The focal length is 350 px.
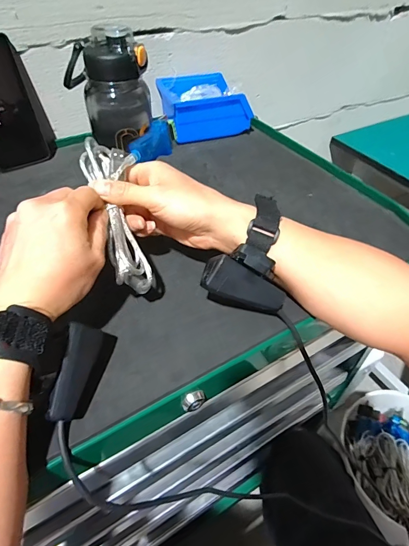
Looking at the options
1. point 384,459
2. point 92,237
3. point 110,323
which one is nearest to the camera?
point 92,237

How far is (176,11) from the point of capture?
54.8 centimetres

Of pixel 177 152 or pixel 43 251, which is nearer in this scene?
pixel 43 251

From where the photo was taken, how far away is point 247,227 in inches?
12.22

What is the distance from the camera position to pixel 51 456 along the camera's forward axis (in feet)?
0.829

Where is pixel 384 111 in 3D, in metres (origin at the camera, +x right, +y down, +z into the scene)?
(0.529, -0.474, 1.034)

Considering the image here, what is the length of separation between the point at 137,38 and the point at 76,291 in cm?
46.7

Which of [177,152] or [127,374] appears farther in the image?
[177,152]

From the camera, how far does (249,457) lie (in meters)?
0.615

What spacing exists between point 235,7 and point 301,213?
40.6 cm

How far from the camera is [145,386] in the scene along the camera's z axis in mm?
286

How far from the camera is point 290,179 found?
0.500 metres

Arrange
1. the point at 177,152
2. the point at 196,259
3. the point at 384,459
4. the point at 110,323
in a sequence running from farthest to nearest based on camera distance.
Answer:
the point at 384,459, the point at 177,152, the point at 196,259, the point at 110,323

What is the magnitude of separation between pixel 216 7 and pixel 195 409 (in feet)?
2.020

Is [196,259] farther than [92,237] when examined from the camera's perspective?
Yes

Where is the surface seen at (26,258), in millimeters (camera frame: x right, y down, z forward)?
(-122, -10, 240)

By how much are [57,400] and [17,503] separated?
60 mm

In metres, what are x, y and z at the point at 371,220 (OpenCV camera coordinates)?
(0.210, -0.066, 0.441)

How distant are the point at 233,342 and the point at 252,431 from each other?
266 millimetres

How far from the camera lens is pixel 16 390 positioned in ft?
0.709

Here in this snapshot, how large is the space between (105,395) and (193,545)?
929 mm

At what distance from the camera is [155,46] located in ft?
1.842

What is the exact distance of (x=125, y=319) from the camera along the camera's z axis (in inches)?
13.17
